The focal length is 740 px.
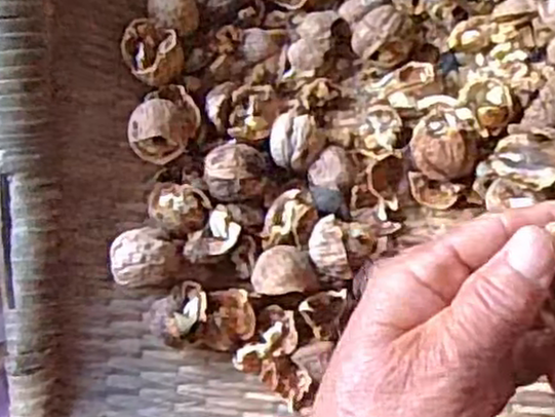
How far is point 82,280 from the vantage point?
1.267 ft

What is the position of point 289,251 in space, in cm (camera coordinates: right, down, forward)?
(0.6, 2.0, 36.8)

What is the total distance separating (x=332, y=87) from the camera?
40.7 centimetres

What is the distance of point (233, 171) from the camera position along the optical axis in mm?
378

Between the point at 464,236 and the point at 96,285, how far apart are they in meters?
0.207

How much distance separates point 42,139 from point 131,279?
8.6cm

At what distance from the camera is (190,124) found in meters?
0.400

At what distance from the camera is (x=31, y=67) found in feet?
1.220

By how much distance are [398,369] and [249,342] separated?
5.64 inches

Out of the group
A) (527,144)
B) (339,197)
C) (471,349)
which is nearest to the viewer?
(471,349)

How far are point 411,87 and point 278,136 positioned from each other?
7.4cm

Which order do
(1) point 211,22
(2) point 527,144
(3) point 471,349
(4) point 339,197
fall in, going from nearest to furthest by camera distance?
(3) point 471,349 → (2) point 527,144 → (4) point 339,197 → (1) point 211,22

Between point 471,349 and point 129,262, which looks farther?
point 129,262

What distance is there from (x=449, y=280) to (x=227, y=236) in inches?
5.81

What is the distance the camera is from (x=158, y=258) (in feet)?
1.201

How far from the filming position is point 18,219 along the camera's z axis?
0.374 metres

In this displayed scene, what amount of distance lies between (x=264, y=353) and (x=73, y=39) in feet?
0.633

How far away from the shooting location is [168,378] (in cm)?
38.6

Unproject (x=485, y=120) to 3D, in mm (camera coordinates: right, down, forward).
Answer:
(97, -41, 346)

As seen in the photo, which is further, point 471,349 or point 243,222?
point 243,222

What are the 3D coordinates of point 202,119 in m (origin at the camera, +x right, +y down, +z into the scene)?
(-0.041, -0.049, 0.401)

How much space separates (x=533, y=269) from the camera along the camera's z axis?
0.784 feet
